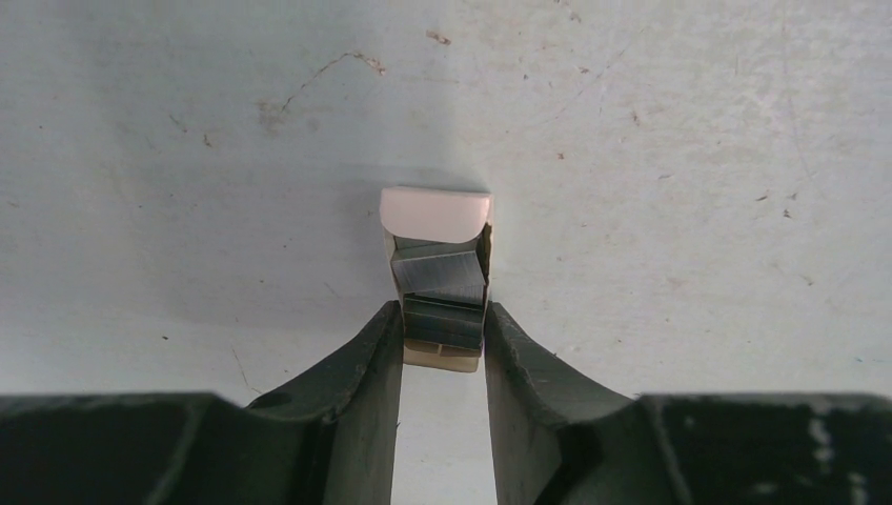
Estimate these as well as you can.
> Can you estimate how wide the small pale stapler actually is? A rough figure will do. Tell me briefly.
The small pale stapler: about 3 cm.
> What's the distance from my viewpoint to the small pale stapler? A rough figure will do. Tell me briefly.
Estimated at 11 cm.
